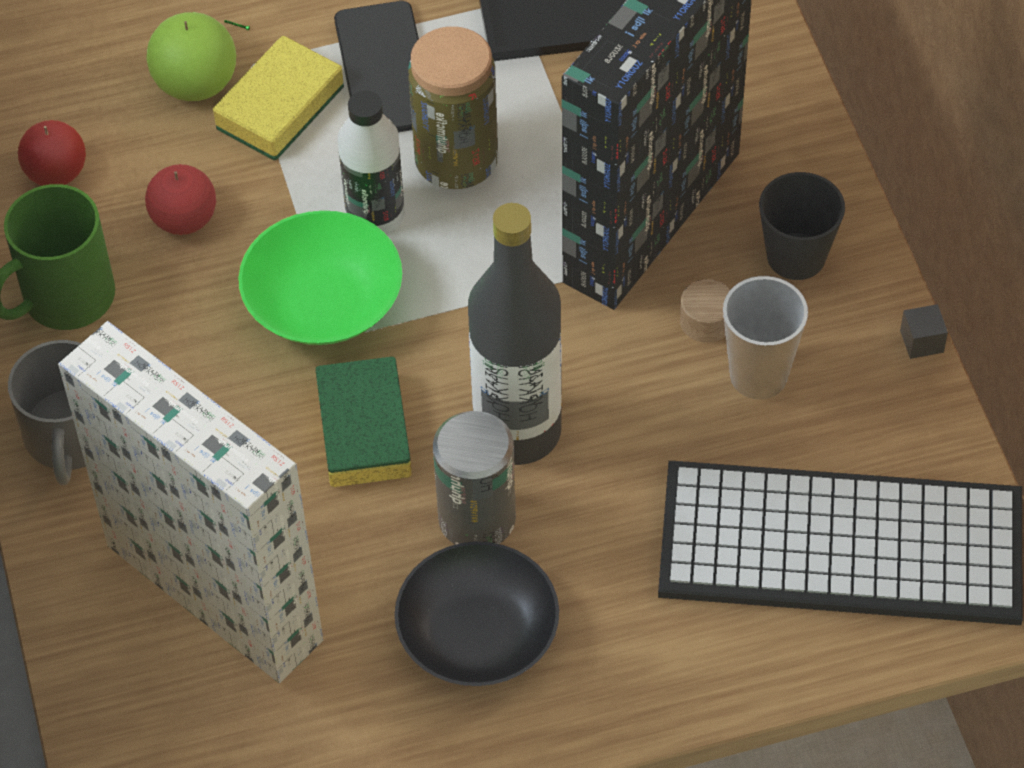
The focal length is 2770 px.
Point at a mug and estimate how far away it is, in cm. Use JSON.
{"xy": [65, 278], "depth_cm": 241.8}
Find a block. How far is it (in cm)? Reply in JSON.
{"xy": [923, 331], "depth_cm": 242.5}
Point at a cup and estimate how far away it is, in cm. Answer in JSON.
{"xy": [800, 223], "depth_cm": 251.2}
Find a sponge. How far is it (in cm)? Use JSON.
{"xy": [278, 98], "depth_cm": 258.5}
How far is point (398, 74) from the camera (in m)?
2.628
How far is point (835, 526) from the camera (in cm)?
233.3
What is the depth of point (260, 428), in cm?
241.8
